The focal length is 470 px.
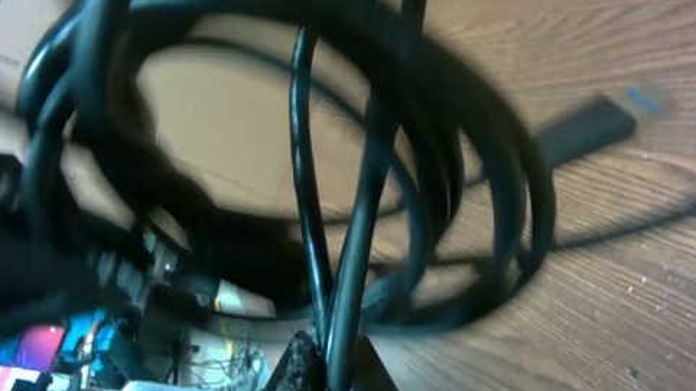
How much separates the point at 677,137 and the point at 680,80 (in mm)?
45

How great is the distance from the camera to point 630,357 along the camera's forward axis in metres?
0.300

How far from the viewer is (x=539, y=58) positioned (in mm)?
455

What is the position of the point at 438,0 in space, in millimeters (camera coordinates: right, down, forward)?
(128, -277, 659)

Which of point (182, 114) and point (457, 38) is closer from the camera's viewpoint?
point (457, 38)

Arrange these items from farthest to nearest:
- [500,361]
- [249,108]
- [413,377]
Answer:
[249,108], [413,377], [500,361]

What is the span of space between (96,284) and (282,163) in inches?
33.36

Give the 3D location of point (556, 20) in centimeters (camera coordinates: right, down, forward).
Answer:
(20.3, -17.0, 45.1)

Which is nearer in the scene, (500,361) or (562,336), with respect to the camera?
(562,336)

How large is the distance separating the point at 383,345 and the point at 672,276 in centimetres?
29.1

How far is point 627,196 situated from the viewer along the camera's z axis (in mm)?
335

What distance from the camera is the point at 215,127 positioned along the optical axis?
878 mm

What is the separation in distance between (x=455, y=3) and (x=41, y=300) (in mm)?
622

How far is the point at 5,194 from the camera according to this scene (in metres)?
0.098

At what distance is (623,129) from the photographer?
1.166ft

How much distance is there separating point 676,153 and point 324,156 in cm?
55.7

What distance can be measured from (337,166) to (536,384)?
1.550 feet

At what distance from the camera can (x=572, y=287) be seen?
1.143 feet

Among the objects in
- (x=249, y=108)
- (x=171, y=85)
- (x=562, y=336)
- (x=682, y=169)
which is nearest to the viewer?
(x=682, y=169)

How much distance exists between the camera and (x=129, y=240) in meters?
0.105

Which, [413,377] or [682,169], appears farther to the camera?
[413,377]

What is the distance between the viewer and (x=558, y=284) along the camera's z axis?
0.358m

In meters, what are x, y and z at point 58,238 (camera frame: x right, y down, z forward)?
(-0.061, 0.009, 0.098)
